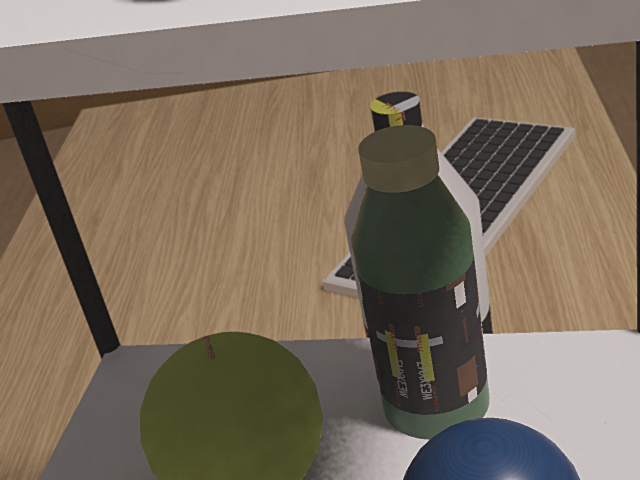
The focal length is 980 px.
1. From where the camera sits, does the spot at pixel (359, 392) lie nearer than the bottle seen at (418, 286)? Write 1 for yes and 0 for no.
0
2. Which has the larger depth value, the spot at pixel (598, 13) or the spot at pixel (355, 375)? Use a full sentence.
Comparing how far the spot at pixel (598, 13) and the spot at pixel (355, 375) are from the camera, the farther is the spot at pixel (355, 375).
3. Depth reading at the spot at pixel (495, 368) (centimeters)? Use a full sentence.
Along the camera's viewing axis, the spot at pixel (495, 368) is 45.9 cm out.
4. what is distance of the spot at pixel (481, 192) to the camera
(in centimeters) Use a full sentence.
The range from the camera to the spot at pixel (481, 192) is 105.1 cm.
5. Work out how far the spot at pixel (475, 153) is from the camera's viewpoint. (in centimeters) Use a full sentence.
The spot at pixel (475, 153) has a depth from the camera of 112.5 cm.
